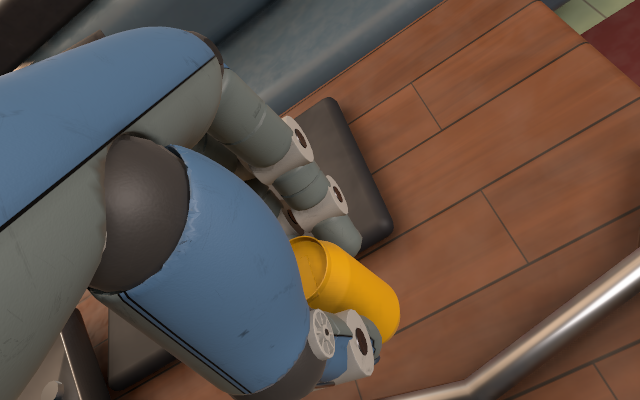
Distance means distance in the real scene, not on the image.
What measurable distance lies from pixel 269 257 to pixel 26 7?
63.88 inches

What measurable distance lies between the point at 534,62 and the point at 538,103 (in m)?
0.048

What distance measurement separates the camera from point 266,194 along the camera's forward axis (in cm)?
27.9

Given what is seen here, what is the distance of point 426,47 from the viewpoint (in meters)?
0.541

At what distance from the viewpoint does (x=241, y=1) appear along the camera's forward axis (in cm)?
143.7

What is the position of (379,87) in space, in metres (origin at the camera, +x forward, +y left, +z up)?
(0.550, -0.067, 0.126)

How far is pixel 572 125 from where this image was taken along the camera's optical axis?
41.0cm

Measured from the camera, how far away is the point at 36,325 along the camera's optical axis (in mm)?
84

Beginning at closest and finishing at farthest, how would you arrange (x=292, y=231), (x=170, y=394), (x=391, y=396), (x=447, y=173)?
(x=292, y=231)
(x=391, y=396)
(x=447, y=173)
(x=170, y=394)

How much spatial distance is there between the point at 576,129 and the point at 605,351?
0.180 metres

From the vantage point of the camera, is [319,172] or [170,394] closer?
[319,172]

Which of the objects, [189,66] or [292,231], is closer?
[189,66]

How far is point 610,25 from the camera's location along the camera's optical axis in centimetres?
132.7

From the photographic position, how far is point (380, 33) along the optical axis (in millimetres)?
1237

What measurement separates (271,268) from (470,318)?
0.290 metres

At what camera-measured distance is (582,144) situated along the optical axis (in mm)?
399

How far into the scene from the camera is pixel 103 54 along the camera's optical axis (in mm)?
130

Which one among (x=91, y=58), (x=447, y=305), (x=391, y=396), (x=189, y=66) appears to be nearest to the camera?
(x=91, y=58)

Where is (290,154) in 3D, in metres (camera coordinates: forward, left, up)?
(0.243, 0.015, 0.023)

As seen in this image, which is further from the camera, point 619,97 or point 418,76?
point 418,76

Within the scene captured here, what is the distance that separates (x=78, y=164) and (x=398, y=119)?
44.3 cm

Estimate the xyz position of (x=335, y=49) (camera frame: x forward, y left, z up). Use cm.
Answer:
(126.2, -4.0, 38.6)
